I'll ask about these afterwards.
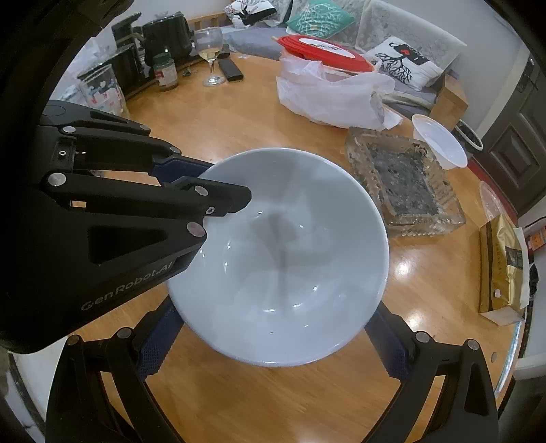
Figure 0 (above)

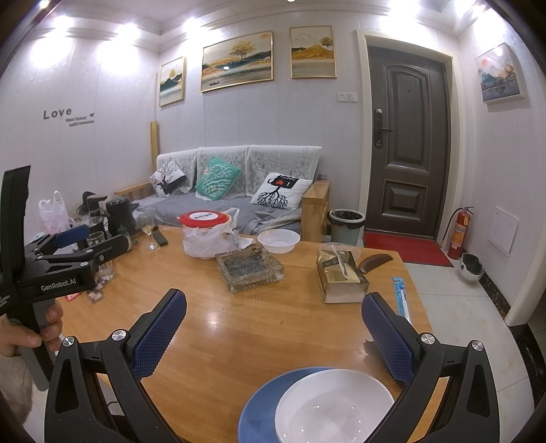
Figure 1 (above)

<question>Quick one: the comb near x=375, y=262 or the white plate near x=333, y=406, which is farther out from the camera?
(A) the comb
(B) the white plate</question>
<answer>A</answer>
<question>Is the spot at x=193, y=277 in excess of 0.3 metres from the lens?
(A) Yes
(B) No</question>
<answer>A</answer>
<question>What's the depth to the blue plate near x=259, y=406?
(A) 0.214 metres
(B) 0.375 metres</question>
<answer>A</answer>
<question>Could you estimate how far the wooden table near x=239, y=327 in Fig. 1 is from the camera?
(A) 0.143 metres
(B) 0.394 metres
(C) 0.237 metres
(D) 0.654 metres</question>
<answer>B</answer>
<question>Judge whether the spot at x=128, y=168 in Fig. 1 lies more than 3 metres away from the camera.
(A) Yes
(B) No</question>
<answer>B</answer>
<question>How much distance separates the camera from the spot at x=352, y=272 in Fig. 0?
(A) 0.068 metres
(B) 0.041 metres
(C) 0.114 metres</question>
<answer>C</answer>
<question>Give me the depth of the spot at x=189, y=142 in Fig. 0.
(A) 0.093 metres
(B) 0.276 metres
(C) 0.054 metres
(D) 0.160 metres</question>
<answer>B</answer>
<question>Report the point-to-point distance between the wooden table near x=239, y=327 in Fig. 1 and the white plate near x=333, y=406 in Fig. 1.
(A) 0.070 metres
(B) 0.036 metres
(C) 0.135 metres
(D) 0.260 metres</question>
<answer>D</answer>
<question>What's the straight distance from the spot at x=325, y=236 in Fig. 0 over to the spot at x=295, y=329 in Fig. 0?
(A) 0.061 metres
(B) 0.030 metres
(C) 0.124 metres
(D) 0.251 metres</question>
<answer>A</answer>
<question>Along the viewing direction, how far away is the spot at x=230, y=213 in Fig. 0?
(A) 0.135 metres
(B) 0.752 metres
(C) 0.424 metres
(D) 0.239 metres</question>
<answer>A</answer>
